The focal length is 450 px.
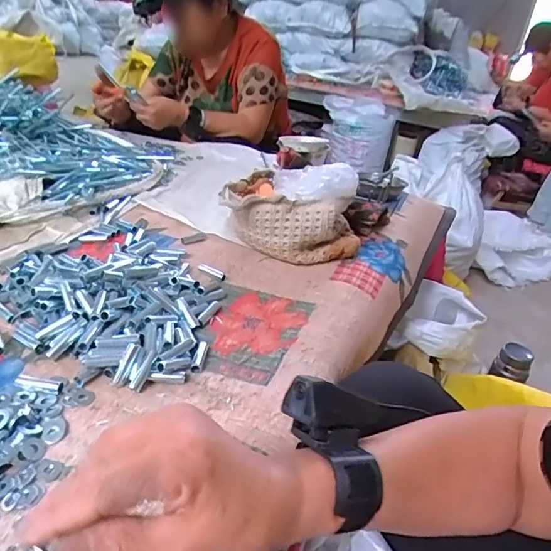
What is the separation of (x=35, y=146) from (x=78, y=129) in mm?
166

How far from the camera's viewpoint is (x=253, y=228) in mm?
657

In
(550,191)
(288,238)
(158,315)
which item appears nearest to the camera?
(158,315)

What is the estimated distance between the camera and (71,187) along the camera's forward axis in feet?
2.62

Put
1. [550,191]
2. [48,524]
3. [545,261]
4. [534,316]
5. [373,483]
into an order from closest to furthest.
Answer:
[48,524] < [373,483] < [534,316] < [545,261] < [550,191]

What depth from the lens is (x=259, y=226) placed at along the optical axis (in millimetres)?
651

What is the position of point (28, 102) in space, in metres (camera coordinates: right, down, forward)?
(-0.472, -0.330, 0.855)

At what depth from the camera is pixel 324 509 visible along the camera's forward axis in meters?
0.26

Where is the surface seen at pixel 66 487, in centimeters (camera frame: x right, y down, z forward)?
(-10.1, 10.3, 21.7)

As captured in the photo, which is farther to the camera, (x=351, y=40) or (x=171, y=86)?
(x=351, y=40)

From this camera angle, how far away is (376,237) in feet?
2.54

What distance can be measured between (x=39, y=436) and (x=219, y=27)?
1.12m

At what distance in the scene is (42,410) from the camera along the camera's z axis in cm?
40.6

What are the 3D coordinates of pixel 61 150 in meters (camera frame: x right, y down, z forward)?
(-0.424, -0.247, 0.886)

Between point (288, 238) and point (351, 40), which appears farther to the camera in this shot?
point (351, 40)

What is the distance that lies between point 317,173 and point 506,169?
226.2 cm

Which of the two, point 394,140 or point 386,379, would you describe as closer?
point 386,379

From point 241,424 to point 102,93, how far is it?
100.2 centimetres

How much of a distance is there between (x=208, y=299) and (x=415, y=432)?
0.32m

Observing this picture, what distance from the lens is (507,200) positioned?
244.4 cm

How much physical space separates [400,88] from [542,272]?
3.954 ft

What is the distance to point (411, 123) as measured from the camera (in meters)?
2.38

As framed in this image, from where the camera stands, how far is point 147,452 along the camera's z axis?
21.6cm
